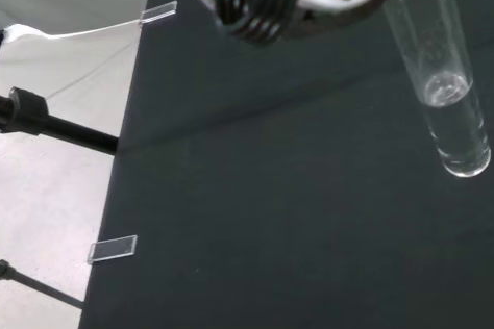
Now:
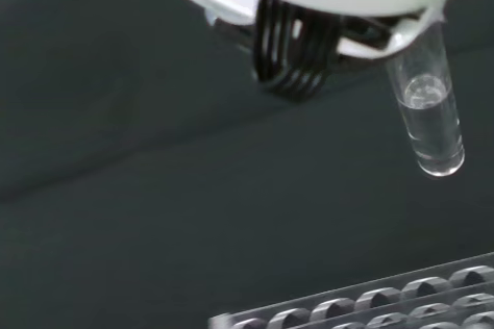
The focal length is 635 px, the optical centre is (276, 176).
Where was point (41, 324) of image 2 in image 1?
[280, 239]
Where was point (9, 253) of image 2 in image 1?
[243, 172]
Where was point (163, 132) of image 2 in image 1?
[394, 58]
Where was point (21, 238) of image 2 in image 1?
[253, 158]
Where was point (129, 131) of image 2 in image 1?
[357, 57]
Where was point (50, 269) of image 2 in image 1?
[285, 188]
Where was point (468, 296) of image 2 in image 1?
out of view
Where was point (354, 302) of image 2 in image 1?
out of view
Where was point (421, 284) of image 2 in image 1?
out of view
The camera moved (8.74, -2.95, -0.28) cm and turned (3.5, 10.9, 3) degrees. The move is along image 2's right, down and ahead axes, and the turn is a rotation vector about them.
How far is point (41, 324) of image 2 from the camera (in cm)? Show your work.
Match in image 1: (280, 239)
Lens distortion: small
Without the rotation = (280, 239) rotated by (-3.5, -10.9, -3) degrees = (162, 283)
Disparity in x = 162 - 41 = 121 px
Pixels from centre = 162 - 276 = -114 px
Depth = (focal length · move right - pixels from centre · move ahead) / disparity = (635 · 8.74 - (-114) · (-0.28)) / 121 = (5549.9 - 31.92) / 121 = 5517.98 / 121 = 45.6 cm
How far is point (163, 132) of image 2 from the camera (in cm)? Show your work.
Match in image 1: (394, 58)
Lens distortion: small
Without the rotation = (394, 58) rotated by (-3.5, -10.9, -3) degrees = (266, 97)
Disparity in x = 266 - 163 = 103 px
Pixels from centre = 266 - 276 = -10 px
Depth = (focal length · move right - pixels from centre · move ahead) / disparity = (635 · 8.74 - (-10) · (-0.28)) / 103 = (5549.9 - 2.8) / 103 = 5547.1 / 103 = 53.9 cm
